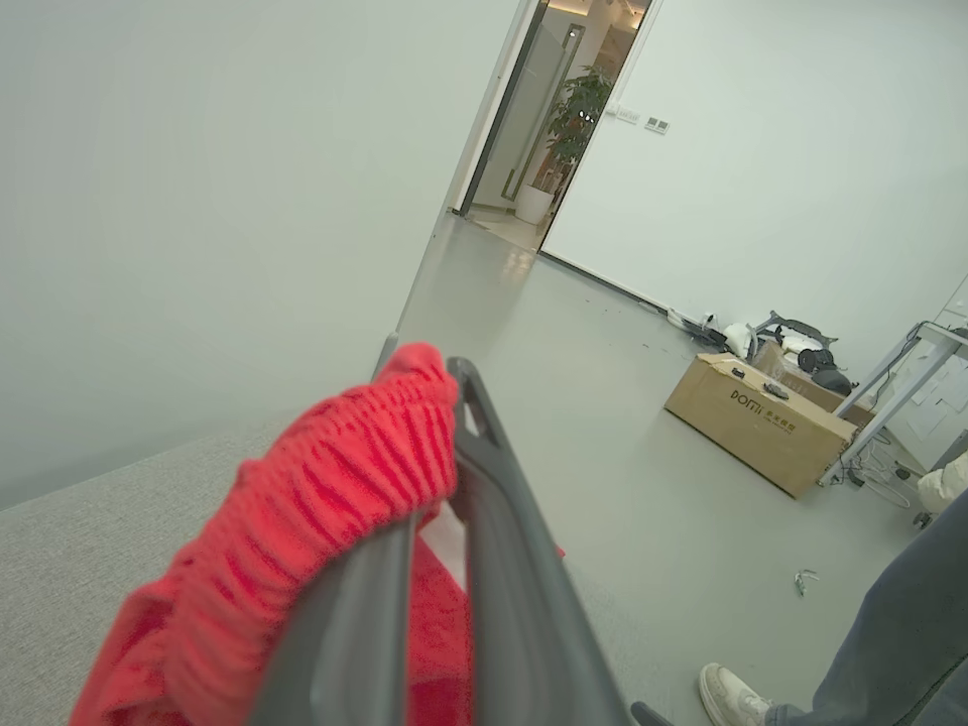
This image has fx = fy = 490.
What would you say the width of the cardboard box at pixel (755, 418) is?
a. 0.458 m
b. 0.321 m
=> b
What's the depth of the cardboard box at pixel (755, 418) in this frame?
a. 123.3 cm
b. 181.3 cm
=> b
